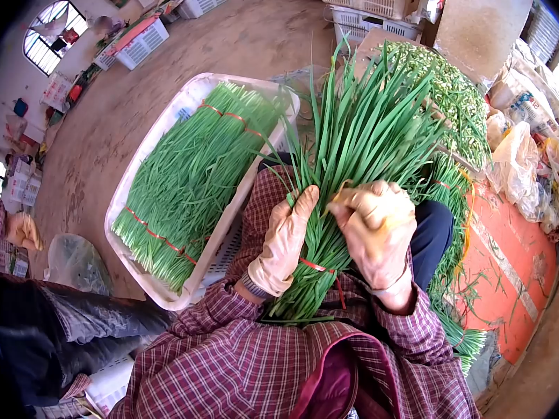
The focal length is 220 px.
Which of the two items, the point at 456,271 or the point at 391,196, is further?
the point at 456,271

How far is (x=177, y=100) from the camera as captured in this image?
0.65m

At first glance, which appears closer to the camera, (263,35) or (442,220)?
(442,220)

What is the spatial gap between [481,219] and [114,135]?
8.112 ft

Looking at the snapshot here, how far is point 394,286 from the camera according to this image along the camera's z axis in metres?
0.22

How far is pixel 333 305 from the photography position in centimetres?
36.4

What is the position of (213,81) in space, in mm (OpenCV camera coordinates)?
(-237, -450, 635)

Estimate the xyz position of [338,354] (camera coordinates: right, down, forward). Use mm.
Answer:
(62, 156, 187)

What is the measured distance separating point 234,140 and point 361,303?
1.663 ft

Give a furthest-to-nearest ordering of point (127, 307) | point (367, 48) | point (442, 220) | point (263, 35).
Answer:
point (263, 35) > point (127, 307) > point (367, 48) > point (442, 220)

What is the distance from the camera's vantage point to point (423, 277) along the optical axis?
34.2 cm

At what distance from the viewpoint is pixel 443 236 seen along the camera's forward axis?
34.5 cm

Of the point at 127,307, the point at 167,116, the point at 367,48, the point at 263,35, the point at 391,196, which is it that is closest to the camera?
the point at 391,196

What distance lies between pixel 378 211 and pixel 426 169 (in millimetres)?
632

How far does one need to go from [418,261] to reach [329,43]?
54.06 inches

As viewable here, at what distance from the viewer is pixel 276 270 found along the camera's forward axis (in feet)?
0.82

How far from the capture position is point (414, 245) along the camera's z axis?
369 mm

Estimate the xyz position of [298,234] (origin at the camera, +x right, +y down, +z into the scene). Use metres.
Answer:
(0.022, 0.029, 0.256)

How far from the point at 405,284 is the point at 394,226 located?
98 millimetres

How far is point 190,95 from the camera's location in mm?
688

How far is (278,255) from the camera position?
9.90 inches

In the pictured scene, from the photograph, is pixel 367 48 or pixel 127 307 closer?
pixel 367 48

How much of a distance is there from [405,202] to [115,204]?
81.0 cm
